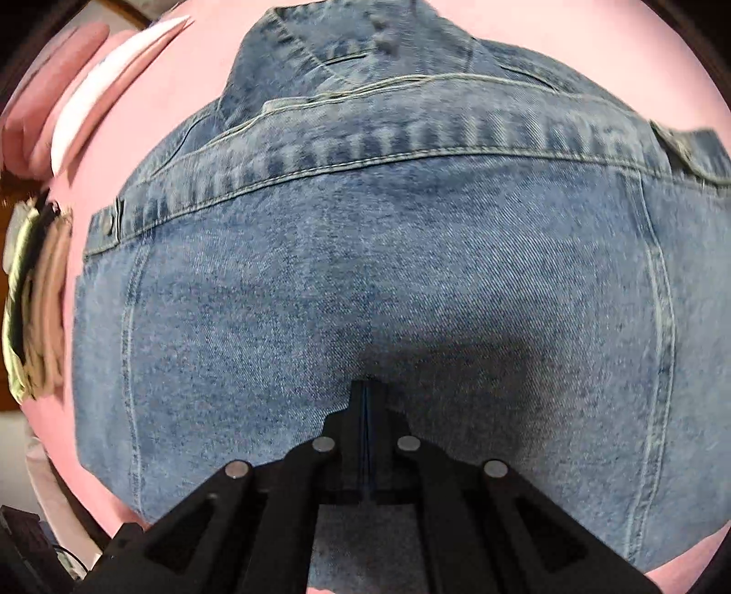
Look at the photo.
Estimate the camera's range to the surface at (129, 374). Give it in cm. -> 15.6 cm
Find the distance between the surface at (129, 374) and the surface at (194, 370). Give it in cm. -> 8.8 cm
How far back from the lens is the surface at (228, 290)? Give it in cm. -> 13.3 cm
Give me the direct distance from the surface at (228, 290) to the surface at (234, 305). Give it in cm. -> 0.9 cm
